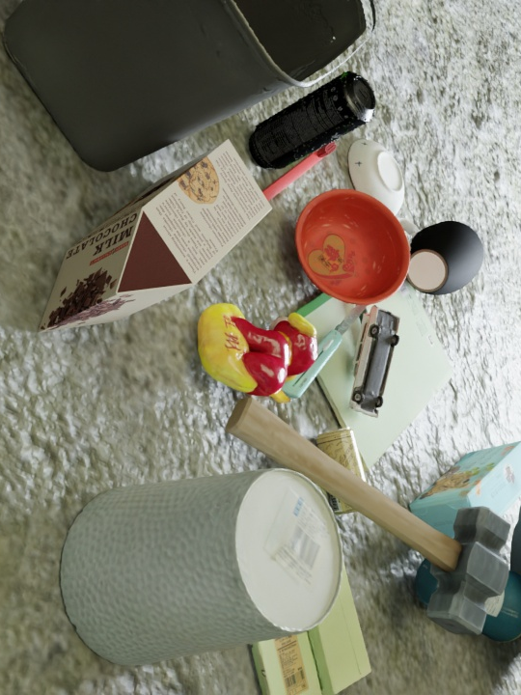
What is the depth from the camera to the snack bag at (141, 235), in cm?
70.8
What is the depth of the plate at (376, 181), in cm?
108.5
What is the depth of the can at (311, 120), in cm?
89.1
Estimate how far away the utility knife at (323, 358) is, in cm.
89.9
